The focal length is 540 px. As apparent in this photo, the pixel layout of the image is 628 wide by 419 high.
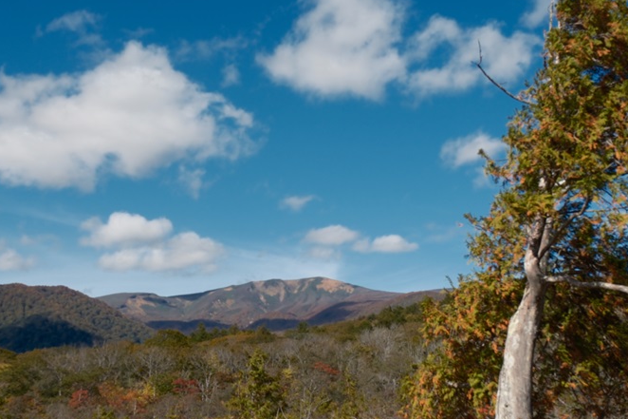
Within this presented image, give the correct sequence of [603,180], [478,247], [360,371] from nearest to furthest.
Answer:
[603,180]
[478,247]
[360,371]

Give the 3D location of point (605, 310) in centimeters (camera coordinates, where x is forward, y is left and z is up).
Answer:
(630, -332, -116)

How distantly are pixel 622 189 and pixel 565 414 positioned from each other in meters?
3.46

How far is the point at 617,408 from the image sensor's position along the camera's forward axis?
7.07m

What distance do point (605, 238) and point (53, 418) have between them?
41.7 metres

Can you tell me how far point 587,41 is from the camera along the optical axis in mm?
6183

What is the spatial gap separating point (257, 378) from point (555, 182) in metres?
12.1

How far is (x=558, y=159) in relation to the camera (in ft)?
18.5

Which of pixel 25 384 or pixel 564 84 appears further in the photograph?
pixel 25 384

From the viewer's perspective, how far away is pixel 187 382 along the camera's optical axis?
47.3 meters

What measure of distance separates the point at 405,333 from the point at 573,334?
4938 cm

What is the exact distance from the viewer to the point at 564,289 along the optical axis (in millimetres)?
6521

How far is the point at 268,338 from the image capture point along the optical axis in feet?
217

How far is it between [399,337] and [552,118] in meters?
50.2

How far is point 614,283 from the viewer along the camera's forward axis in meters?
6.00

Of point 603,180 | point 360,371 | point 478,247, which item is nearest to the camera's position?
point 603,180

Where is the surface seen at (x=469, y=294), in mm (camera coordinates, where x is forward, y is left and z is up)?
(6521, -1839, -1020)

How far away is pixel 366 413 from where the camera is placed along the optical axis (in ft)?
49.5

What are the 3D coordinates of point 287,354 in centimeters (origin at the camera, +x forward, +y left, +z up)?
(4991, 248, -1362)

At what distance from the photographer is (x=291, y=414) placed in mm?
15057

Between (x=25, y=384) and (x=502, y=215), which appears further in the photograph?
(x=25, y=384)

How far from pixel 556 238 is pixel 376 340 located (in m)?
52.8
